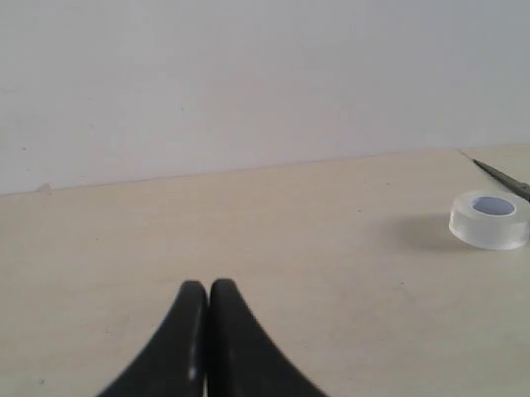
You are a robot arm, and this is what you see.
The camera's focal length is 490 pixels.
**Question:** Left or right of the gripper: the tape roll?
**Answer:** Right

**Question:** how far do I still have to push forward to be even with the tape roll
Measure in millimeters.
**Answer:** 311 millimetres

